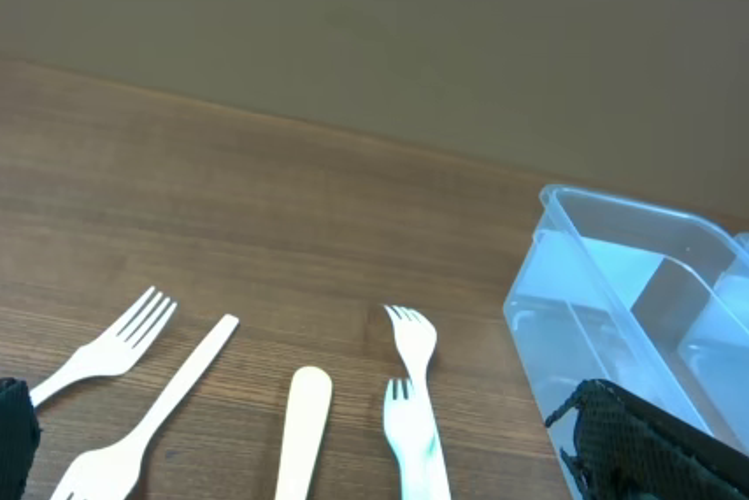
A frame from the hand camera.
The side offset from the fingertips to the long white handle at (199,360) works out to 0.060 m left.
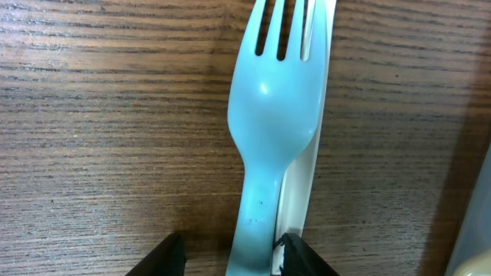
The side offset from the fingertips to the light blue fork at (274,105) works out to 0.012 m right.
